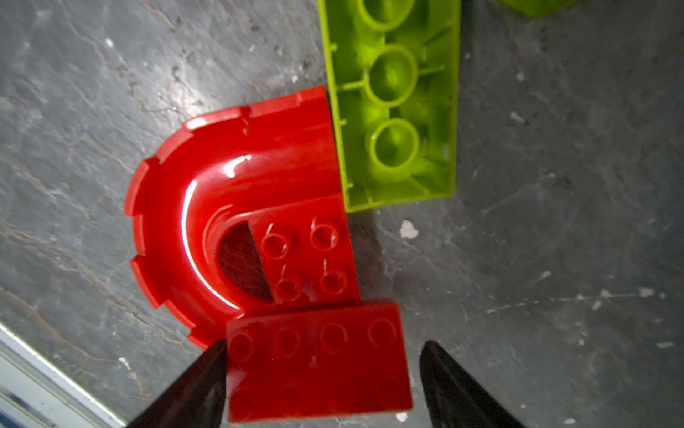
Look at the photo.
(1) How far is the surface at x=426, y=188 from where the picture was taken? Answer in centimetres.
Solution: Roughly 7.0 cm from the viewpoint.
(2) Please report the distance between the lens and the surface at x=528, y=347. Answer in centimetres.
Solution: 12.0 cm.
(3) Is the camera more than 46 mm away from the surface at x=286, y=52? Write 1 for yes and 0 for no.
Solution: 1
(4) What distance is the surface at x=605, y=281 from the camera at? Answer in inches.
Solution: 4.1 in.
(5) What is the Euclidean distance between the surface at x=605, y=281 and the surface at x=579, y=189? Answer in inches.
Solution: 1.8 in or so.
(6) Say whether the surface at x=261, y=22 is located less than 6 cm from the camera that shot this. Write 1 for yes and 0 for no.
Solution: 0
